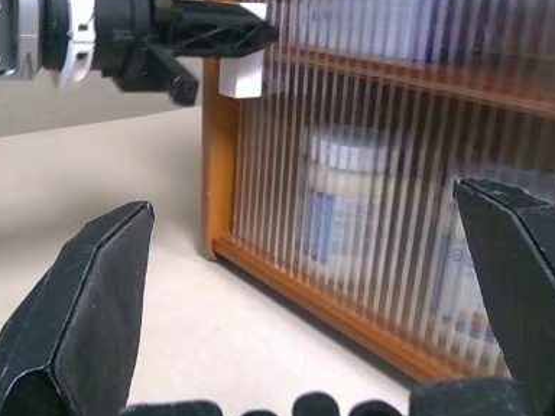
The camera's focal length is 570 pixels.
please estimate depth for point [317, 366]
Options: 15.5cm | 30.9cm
30.9cm
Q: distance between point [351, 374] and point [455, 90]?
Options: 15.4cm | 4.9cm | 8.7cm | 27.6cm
15.4cm
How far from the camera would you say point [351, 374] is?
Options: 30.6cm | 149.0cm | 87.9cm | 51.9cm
30.6cm
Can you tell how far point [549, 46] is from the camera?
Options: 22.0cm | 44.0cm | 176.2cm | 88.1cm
22.0cm
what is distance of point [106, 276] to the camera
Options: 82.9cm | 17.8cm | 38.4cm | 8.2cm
8.2cm
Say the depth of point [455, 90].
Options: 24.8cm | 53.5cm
24.8cm
